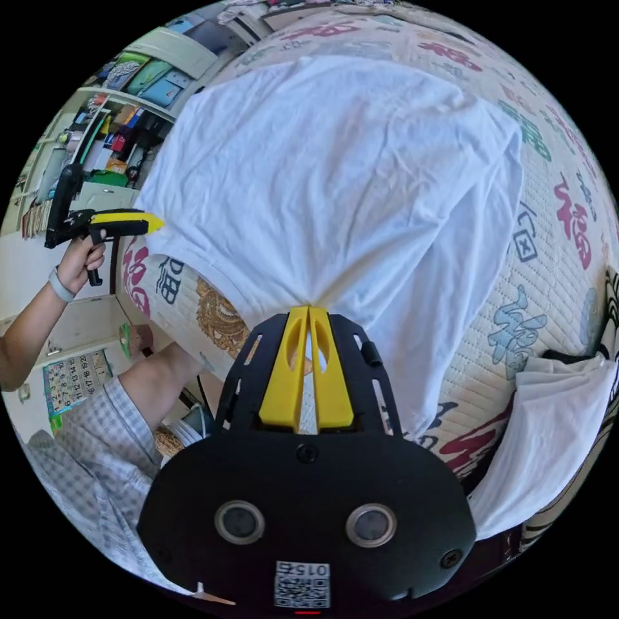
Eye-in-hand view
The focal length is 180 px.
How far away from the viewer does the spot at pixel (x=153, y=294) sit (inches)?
10 inches

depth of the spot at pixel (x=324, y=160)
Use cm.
14 centimeters

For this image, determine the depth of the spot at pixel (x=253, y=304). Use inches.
7 inches

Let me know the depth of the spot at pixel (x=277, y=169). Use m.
0.15 meters

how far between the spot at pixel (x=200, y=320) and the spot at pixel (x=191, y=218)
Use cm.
15 centimeters

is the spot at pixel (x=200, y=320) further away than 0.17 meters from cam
yep

